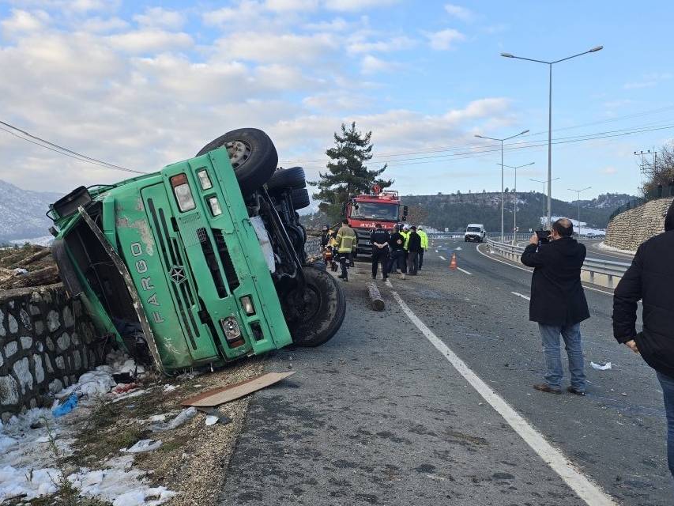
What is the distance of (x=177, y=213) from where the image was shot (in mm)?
6217

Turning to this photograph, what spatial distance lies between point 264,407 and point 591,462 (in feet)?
7.75

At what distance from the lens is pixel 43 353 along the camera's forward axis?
6.12 m

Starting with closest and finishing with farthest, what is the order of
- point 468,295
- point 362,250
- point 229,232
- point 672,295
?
1. point 672,295
2. point 229,232
3. point 468,295
4. point 362,250

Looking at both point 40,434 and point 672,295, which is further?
point 40,434

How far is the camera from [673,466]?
3.84m

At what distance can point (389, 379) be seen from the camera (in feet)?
20.7

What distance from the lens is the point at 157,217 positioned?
246 inches

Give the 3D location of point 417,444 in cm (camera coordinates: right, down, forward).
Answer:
(54, 130, 444)

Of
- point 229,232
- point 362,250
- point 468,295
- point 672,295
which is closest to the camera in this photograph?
point 672,295

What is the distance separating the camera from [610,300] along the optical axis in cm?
1629

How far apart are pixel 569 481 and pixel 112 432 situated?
3281 millimetres

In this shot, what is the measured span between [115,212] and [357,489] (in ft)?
12.9

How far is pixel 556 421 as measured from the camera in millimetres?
5387

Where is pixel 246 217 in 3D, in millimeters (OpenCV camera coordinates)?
(-903, -359, 6388)

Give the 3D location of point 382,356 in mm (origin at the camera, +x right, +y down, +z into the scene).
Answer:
(516, 1190, 7442)

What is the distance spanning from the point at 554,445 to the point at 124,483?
2.95 metres

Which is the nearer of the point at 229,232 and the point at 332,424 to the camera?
the point at 332,424

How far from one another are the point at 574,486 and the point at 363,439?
134cm

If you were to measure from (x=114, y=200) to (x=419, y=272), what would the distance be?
660 inches

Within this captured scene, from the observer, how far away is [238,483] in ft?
11.6

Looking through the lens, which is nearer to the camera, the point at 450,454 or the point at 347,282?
the point at 450,454

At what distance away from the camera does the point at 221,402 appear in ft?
17.0
